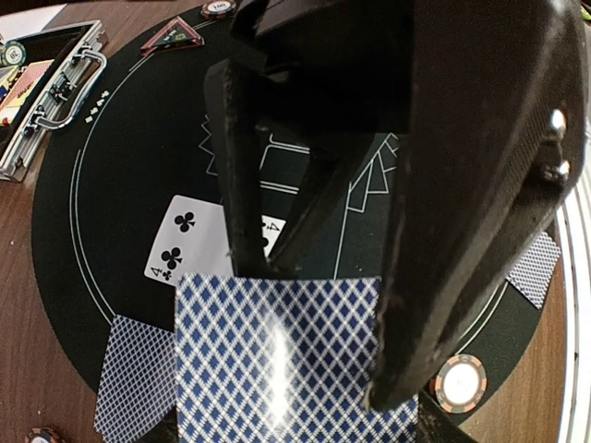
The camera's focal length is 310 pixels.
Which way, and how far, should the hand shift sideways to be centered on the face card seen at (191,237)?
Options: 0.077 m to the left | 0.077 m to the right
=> 0.077 m to the left
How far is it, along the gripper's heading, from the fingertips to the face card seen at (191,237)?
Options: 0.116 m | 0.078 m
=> 0.116 m
